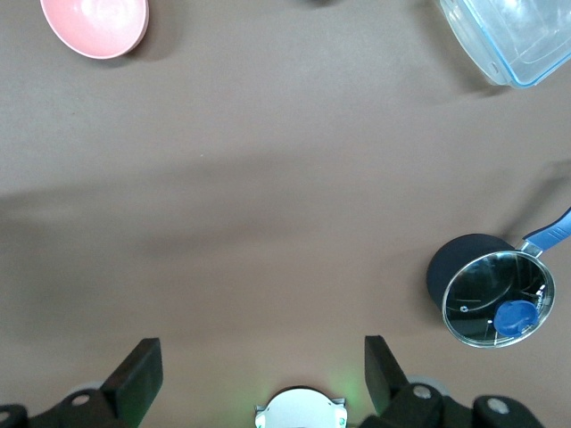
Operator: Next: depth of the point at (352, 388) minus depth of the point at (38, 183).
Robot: 12.1 cm.
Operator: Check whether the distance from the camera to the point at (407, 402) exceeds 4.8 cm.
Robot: Yes.
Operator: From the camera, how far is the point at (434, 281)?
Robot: 57.9 cm.
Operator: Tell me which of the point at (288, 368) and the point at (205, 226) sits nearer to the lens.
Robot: The point at (205, 226).
